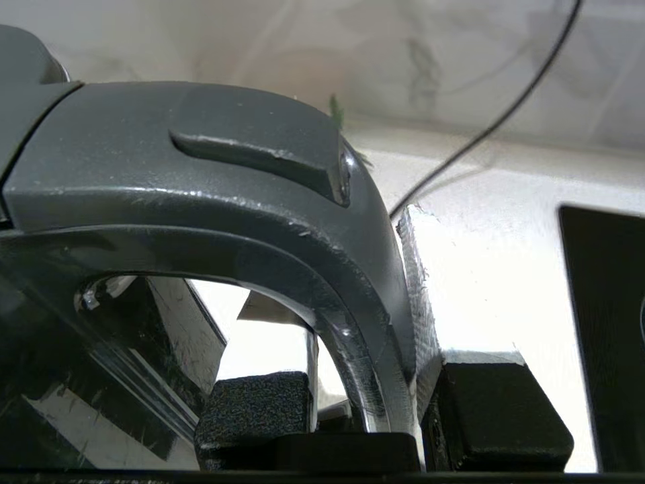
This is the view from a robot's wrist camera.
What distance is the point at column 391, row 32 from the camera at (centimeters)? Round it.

49cm

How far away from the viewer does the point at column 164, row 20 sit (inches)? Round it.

20in

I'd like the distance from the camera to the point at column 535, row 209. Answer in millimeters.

575mm

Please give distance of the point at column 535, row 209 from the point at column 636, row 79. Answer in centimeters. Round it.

18cm

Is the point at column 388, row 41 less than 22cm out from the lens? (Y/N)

N

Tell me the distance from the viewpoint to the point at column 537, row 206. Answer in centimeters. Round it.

58cm

